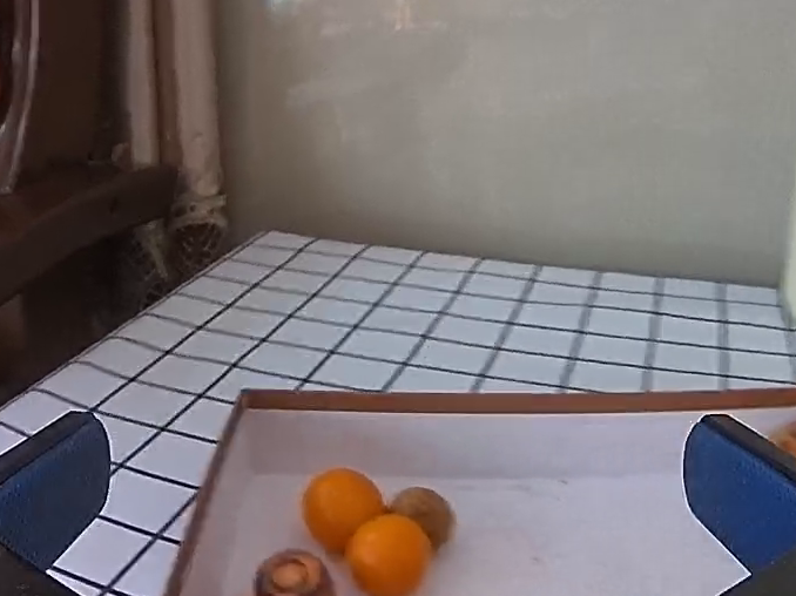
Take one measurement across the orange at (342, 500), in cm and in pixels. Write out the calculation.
True span ≈ 3.2 cm
Edge pixels: (309, 532), (367, 476)
Span in pixels = √((367 − 309)² + (532 − 476)²) = 81 px
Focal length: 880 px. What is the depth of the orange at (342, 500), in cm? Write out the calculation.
Distance from the camera = focal length × true span ÷ span in pixels = 880 × 3.2 ÷ 81 = 34.8 cm
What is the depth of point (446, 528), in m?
0.339
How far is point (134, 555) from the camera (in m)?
0.337
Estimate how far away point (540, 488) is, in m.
0.386
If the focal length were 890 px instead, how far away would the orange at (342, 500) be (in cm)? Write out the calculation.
Distance from the camera = focal length × true span ÷ span in pixels = 890 × 3.2 ÷ 81 = 35.2 cm
